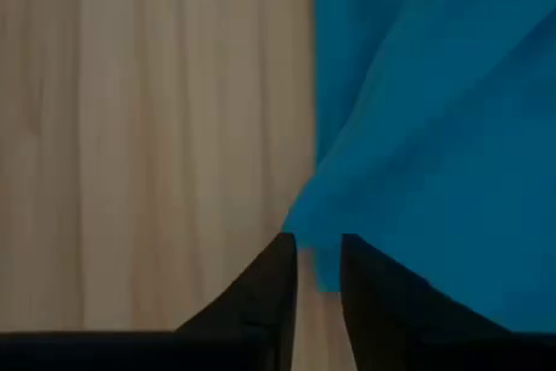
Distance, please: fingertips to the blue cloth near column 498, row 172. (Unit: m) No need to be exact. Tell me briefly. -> It's 0.11 m.
